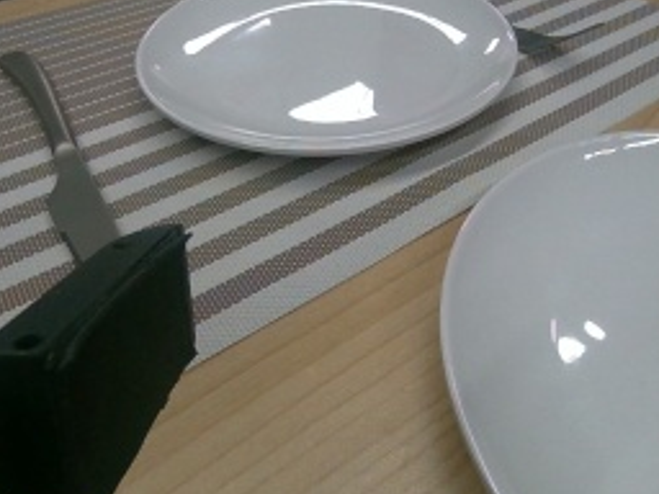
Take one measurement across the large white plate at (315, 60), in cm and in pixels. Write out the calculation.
Real span ≈ 19.3 cm
Edges: (137, 60), (516, 60)
Apparent span = 516 - 137 = 379 px
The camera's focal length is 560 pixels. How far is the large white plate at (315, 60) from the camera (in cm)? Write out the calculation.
Depth = focal length × real span / apparent span = 560 × 19.3 / 379 = 28.5 cm
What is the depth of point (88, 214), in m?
0.22
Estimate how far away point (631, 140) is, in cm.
22.9
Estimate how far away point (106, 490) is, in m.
0.07
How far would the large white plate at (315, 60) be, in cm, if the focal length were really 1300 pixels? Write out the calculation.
Depth = focal length × real span / apparent span = 1300 × 19.3 / 379 = 66.2 cm
